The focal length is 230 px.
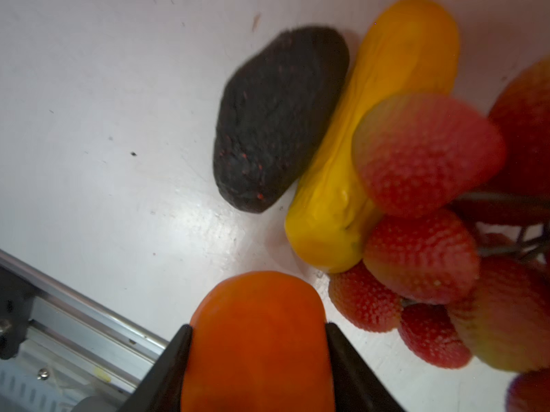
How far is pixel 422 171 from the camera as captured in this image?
0.226 feet

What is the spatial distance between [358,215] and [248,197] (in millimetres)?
49

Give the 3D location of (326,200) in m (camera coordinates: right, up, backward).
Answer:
(0.021, 0.002, -0.101)

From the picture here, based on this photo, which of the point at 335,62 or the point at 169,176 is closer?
the point at 335,62

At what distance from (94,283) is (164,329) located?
6.5 centimetres

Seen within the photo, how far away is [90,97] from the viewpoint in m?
0.146

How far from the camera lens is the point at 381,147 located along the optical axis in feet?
0.241

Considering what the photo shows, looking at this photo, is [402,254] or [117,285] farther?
[117,285]

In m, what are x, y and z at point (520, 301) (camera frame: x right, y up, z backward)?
(0.083, -0.031, -0.086)

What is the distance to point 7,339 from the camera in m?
0.175

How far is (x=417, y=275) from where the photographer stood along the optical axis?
0.084 meters

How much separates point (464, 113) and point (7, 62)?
259 millimetres

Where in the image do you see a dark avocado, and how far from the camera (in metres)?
(277, 117), 0.095 metres

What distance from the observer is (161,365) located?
6.9 cm

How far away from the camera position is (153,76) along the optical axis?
141mm

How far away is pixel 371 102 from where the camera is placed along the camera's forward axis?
0.095 meters

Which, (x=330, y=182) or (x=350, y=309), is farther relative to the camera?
(x=350, y=309)

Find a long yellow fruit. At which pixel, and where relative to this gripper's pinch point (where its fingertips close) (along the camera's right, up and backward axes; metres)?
(384, 71), offset (0.051, 0.099, 0.000)

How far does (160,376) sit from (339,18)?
170 millimetres
